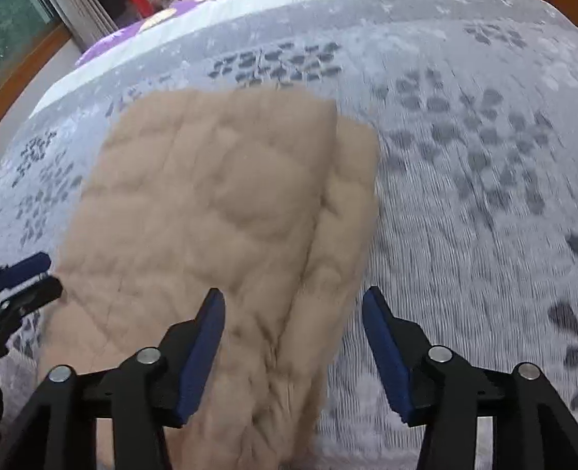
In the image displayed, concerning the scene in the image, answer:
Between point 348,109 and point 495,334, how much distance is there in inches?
9.74

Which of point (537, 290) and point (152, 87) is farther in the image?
point (152, 87)

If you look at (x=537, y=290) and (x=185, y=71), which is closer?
(x=537, y=290)

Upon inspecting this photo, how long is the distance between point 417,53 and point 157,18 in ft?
3.631

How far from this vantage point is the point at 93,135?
45.6 cm

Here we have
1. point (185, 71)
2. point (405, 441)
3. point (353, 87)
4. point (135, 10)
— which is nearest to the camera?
point (405, 441)

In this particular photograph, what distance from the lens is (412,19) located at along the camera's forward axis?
0.357 metres

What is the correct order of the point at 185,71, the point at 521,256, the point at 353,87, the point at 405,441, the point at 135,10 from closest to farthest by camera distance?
the point at 405,441 < the point at 521,256 < the point at 353,87 < the point at 185,71 < the point at 135,10

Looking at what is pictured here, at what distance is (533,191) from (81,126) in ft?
2.295

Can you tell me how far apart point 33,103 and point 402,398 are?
2158 mm

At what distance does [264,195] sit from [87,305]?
0.469ft

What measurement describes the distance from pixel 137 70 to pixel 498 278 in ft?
2.224

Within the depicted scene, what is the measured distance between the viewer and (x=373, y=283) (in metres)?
0.219

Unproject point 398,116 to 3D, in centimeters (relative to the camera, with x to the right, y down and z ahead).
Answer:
(10.6, -11.3, 27.9)

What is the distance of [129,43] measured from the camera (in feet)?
2.272

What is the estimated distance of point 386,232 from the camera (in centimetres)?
23.2

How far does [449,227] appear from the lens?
219mm

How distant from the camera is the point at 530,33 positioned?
0.284 m

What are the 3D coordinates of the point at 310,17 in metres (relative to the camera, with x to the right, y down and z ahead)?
(0.034, -0.350, 0.428)

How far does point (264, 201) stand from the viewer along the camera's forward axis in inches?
6.89

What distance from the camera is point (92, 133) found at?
46.1 cm

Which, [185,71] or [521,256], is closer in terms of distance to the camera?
[521,256]

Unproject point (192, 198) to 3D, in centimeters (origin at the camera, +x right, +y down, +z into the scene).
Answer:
(-6.0, -2.2, 19.0)
